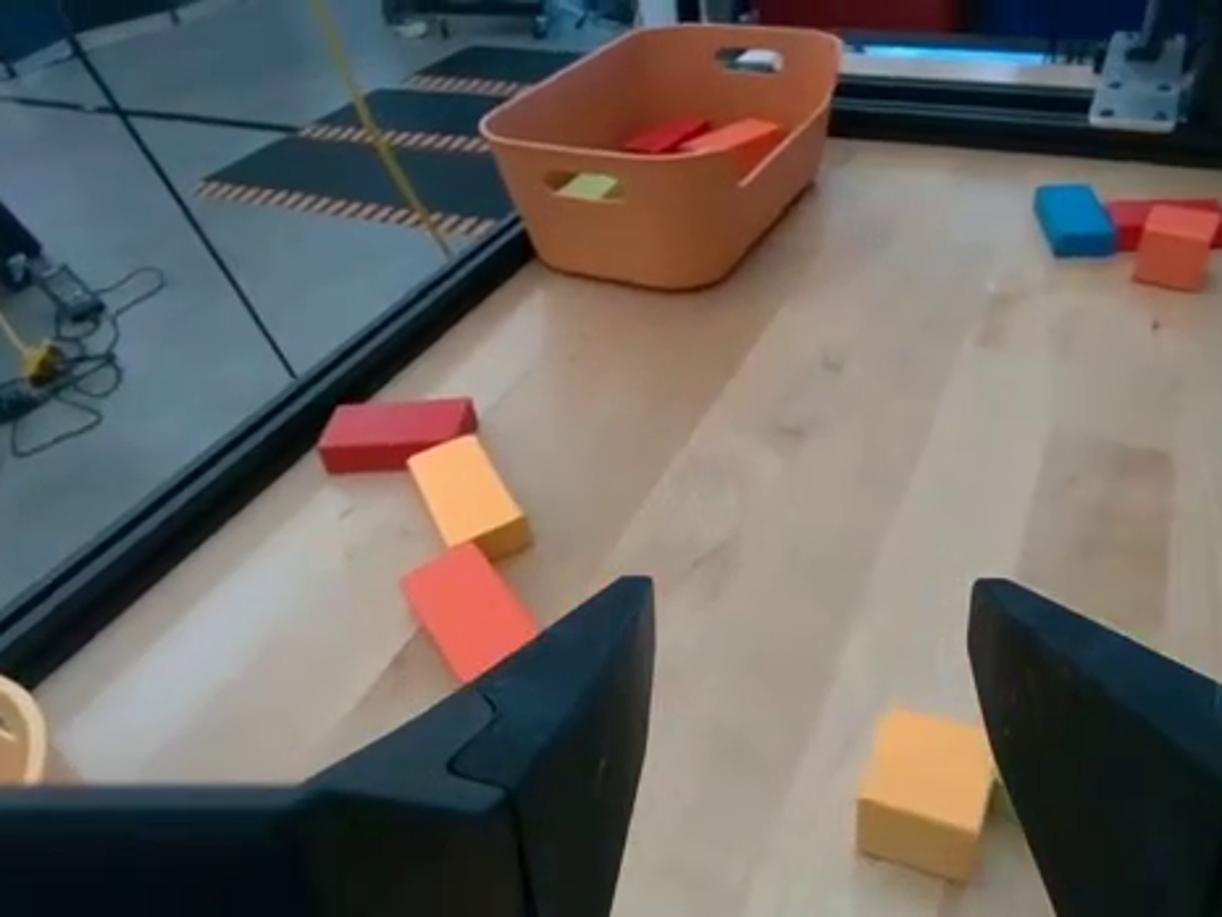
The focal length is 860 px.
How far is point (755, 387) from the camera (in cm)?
38.5
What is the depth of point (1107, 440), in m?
0.34
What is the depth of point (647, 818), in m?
0.24
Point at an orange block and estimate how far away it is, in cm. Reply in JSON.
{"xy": [926, 789], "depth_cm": 20.8}
